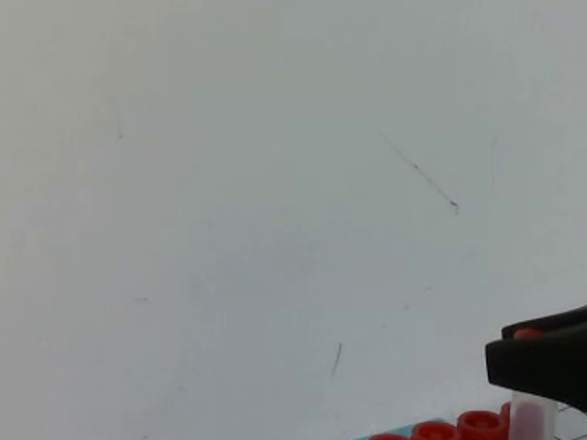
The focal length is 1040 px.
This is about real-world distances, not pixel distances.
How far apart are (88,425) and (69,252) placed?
0.120 metres

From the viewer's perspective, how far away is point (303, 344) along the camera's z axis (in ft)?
2.538

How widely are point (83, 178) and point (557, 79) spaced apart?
0.391m

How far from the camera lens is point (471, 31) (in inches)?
30.54

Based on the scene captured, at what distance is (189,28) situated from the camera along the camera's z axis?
67.1cm

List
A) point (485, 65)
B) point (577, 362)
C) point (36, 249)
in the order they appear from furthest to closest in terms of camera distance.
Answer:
point (485, 65)
point (36, 249)
point (577, 362)

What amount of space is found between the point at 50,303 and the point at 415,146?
288 millimetres

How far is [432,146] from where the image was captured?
78.5cm

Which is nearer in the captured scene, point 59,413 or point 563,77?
point 59,413

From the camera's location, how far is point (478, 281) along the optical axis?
839 millimetres

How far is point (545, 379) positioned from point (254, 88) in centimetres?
28.8

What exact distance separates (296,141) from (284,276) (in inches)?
3.89

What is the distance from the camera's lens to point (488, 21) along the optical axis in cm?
78.1

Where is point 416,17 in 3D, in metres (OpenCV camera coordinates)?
(0.090, -0.148, 0.750)

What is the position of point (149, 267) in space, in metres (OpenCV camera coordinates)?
(-0.096, 0.032, 0.700)

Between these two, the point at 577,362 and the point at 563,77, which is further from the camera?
the point at 563,77

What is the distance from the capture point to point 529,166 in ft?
2.741

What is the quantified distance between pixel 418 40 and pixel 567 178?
196mm

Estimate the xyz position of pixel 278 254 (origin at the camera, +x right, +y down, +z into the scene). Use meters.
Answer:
(-0.011, 0.024, 0.745)

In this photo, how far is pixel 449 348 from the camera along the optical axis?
2.760ft

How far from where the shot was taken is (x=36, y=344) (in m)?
0.676

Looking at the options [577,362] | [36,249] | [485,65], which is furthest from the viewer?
[485,65]

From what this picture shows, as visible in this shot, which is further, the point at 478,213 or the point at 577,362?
the point at 478,213
